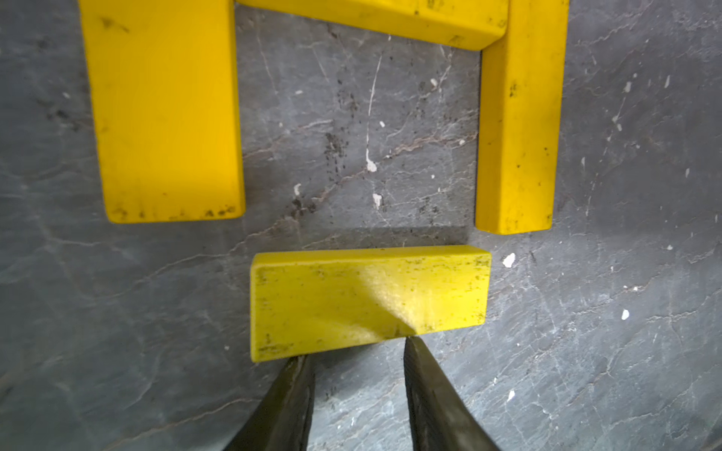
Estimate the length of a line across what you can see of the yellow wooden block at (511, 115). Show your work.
Real size ~ 3.1 cm
Edges: (480, 113), (559, 119)
Size in the image = sqrt((559 - 480)**2 + (119 - 113)**2) = 79 px
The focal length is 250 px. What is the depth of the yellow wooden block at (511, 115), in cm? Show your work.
Distance from the camera = focal length * real size / size in the image = 250 * 3.1 / 79 = 9.8 cm
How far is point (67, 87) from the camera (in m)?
0.07
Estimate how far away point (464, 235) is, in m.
0.11
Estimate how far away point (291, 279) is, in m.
0.07
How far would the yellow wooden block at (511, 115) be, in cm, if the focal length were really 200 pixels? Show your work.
Distance from the camera = focal length * real size / size in the image = 200 * 3.1 / 79 = 7.8 cm
